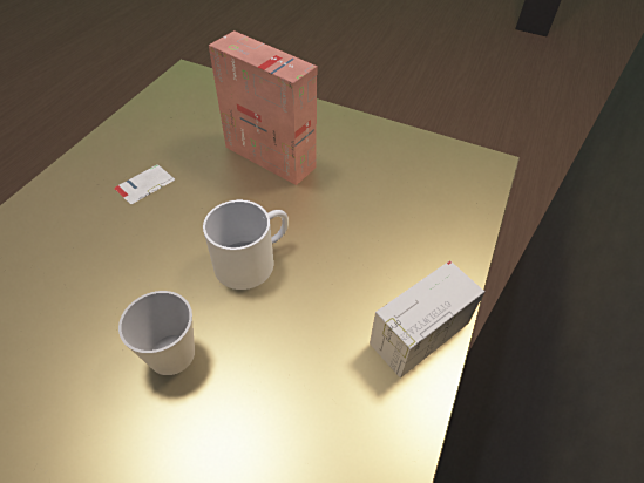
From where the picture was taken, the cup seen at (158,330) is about 0.647m away.
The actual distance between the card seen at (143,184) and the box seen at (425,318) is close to 0.538m.
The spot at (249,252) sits 0.654m from the camera.
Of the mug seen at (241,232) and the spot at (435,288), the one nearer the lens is the spot at (435,288).
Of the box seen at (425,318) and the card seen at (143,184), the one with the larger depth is the card.
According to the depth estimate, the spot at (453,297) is 0.613m from the camera.
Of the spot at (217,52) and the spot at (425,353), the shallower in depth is the spot at (425,353).
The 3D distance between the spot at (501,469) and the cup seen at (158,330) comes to 0.497m.
